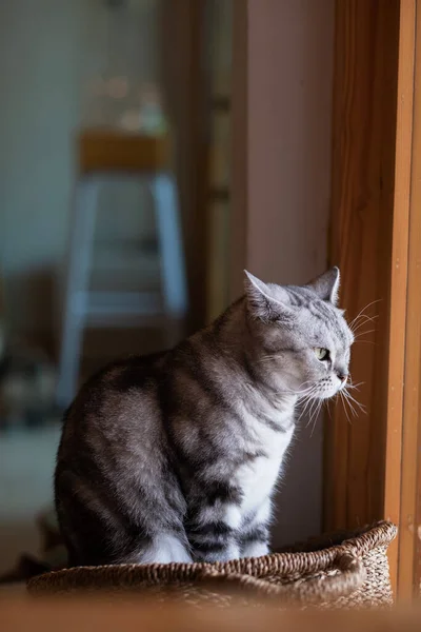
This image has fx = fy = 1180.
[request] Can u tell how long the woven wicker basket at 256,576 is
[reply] Around 0.37 m long.
